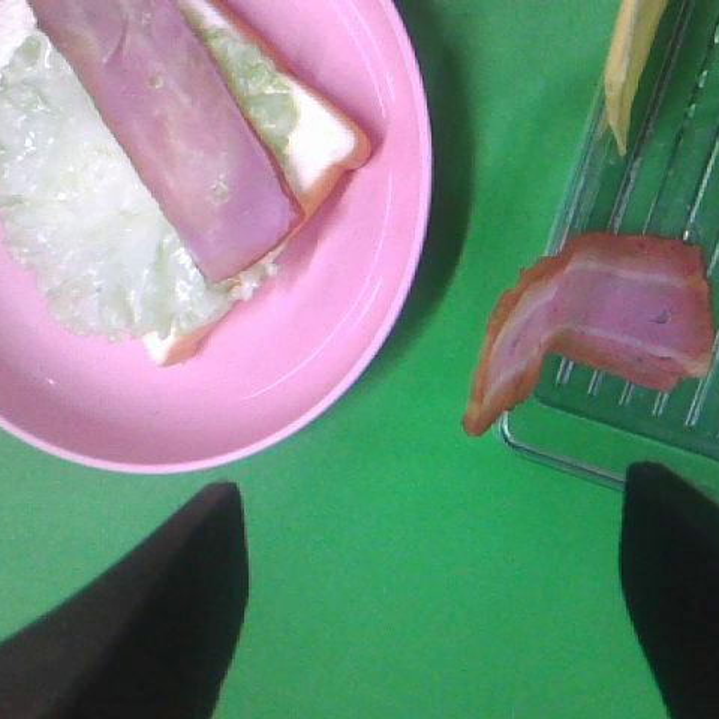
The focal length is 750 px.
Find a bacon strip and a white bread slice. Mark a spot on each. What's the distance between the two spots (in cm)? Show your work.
Bacon strip: pixel (152, 78), depth ≈ 25.3 cm
White bread slice: pixel (327, 146), depth ≈ 25.1 cm
Difference across the image ≈ 6.3 cm
Depth difference = 25.3 - 25.1 = 0.2 cm
Straight-line distance = √(difference across the image² + depth difference²) = √(6.3² + 0.2²) = 6.3 cm
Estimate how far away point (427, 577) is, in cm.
28.6
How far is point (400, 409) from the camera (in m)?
0.28
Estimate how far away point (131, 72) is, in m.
0.25
